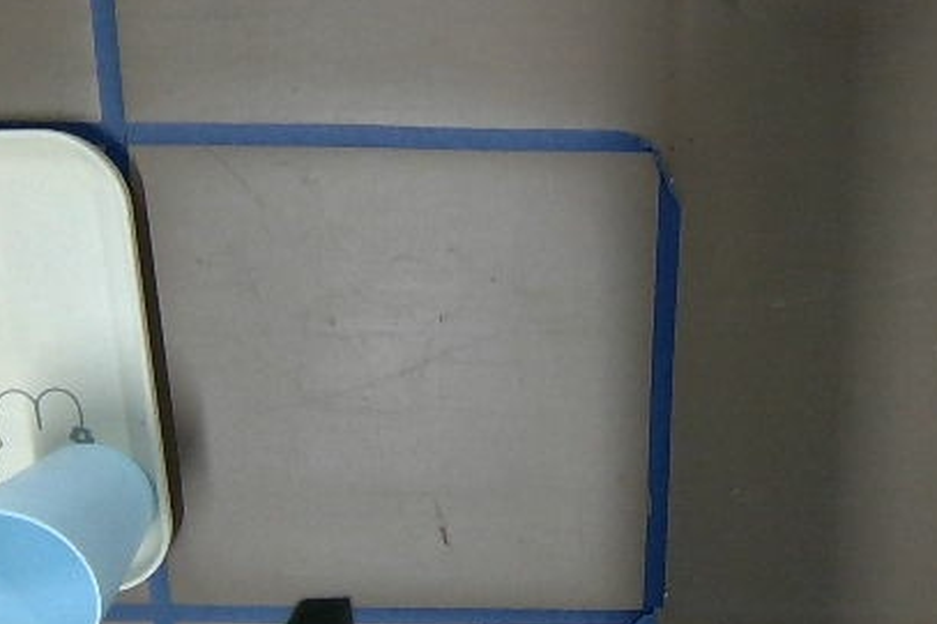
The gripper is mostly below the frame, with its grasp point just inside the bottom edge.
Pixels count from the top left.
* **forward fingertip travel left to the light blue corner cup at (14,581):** 297 millimeters
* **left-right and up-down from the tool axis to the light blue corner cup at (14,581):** 277 millimeters left; 131 millimeters down
